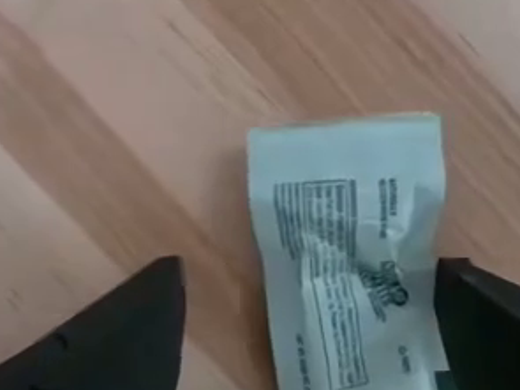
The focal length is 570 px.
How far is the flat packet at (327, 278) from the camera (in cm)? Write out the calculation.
Real span: about 3.0 cm
Opposite edges: (263, 284), (436, 268)
Apparent span = sqrt((436 - 263)^2 + (284 - 268)^2) = 174 px
Depth = focal length * real span / apparent span = 570 * 3.0 / 174 = 9.8 cm
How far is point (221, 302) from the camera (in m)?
0.100
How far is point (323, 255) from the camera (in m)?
0.097
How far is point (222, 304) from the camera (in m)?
0.100
